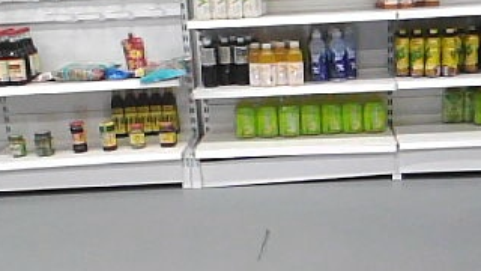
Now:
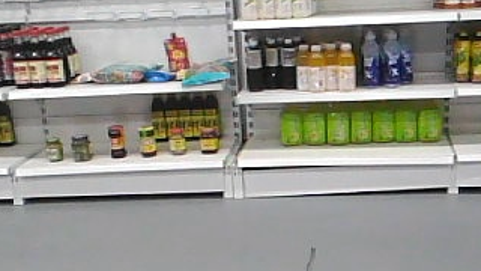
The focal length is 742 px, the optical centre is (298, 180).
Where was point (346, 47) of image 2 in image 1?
[294, 45]
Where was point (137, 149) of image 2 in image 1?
[98, 144]
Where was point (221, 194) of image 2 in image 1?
[180, 185]
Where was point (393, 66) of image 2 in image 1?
[338, 62]
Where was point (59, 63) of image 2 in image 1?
[20, 63]
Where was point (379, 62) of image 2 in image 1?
[325, 58]
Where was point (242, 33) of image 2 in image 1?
[197, 33]
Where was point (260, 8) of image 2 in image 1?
[213, 9]
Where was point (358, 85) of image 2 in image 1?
[306, 80]
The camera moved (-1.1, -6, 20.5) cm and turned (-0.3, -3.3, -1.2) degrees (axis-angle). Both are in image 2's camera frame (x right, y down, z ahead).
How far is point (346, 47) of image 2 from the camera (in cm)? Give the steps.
In image 1: (294, 45)
Lens distortion: small
With the camera's turn undone = (294, 45) rotated by (0.3, 3.3, 1.2) degrees = (340, 41)
Parallax in x = 340 - 346 = -6 px, too small to triangulate
Estimated depth ~ 291.7 cm
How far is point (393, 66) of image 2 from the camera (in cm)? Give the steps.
In image 1: (338, 62)
Lens distortion: small
With the camera's turn undone = (338, 62) rotated by (0.3, 3.3, 1.2) degrees = (384, 59)
Parallax in x = 384 - 393 = -9 px, too small to triangulate
Estimated depth ~ 296.2 cm
